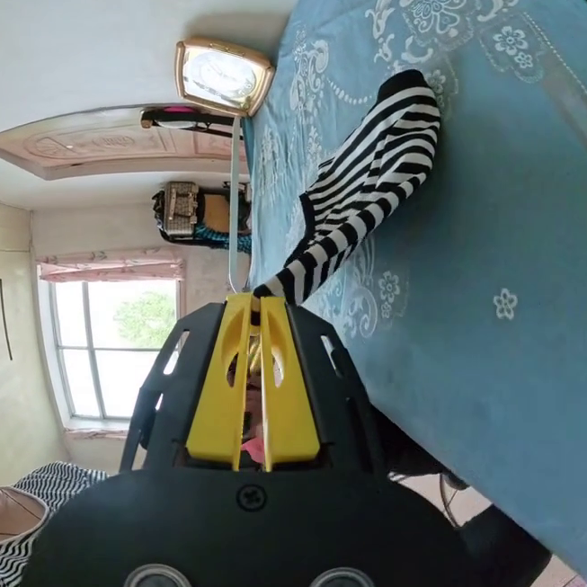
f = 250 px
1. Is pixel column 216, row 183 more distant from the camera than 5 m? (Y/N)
N
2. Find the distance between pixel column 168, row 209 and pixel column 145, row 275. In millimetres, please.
1178 mm
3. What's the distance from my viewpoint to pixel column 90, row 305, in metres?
2.983 m
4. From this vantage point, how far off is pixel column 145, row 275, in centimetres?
295.7 cm
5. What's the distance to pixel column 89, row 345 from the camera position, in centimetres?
306.1 cm
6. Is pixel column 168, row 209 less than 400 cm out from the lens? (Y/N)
Y
